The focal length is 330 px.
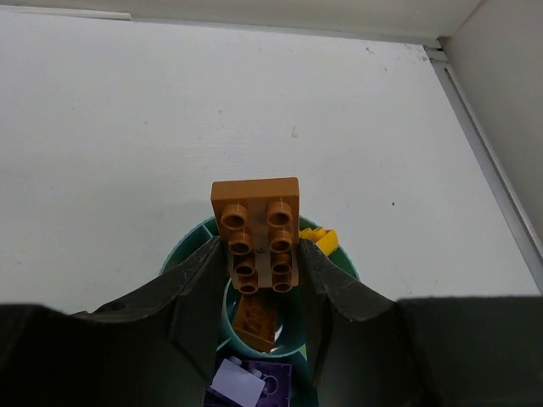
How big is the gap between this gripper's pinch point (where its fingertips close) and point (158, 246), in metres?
0.20

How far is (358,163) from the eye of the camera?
1.358 feet

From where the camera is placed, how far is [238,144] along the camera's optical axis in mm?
385

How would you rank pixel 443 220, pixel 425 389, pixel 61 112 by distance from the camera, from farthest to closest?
1. pixel 443 220
2. pixel 61 112
3. pixel 425 389

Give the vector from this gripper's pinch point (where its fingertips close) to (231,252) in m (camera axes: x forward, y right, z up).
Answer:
(-0.006, -0.013, -0.003)

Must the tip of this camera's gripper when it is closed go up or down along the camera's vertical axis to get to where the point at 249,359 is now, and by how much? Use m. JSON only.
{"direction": "down", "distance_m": 0.087}

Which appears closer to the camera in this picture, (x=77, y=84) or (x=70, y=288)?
(x=70, y=288)

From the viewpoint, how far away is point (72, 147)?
0.34 m

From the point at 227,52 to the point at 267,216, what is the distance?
0.38m

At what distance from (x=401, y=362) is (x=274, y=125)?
39.0 cm

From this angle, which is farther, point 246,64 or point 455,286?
point 246,64

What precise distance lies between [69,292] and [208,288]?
0.787 ft

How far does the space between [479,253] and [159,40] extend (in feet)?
1.58

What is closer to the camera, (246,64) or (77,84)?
(77,84)

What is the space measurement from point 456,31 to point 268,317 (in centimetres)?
61.5

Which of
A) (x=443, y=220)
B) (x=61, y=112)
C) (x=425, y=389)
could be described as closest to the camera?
(x=425, y=389)

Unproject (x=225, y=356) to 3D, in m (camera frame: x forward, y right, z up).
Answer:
(0.222, -0.033, -0.099)

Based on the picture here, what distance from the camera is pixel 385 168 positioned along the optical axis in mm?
421

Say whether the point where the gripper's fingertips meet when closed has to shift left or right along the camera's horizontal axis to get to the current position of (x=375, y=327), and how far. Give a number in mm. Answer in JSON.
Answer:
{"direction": "right", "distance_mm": 19}

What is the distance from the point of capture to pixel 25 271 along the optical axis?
282 mm

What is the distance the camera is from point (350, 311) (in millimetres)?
68

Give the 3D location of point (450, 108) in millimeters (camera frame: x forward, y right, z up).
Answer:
(498, 267, 150)

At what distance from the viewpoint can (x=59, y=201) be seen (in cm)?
31.3

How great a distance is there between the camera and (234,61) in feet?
1.43

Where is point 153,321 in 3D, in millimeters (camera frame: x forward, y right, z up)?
(60, -22, -21)

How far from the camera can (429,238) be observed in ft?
1.29

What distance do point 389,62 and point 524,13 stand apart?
0.20 meters
